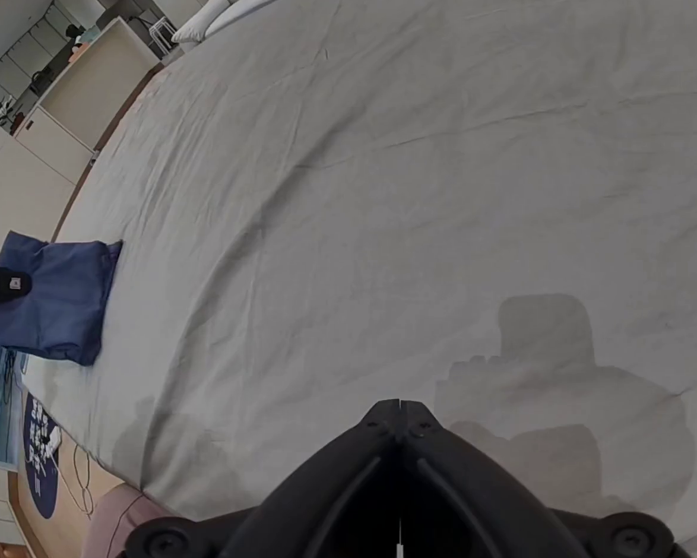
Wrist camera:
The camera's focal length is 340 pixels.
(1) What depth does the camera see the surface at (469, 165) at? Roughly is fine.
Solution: about 23 centimeters
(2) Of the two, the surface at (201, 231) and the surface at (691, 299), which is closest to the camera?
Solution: the surface at (691, 299)
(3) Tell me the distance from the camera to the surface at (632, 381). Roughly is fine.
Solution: about 13 centimeters
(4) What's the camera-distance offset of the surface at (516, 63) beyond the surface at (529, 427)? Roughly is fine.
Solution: about 10 centimeters
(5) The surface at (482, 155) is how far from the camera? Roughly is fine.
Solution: about 23 centimeters
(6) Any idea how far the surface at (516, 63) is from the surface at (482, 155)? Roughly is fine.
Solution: about 13 centimeters
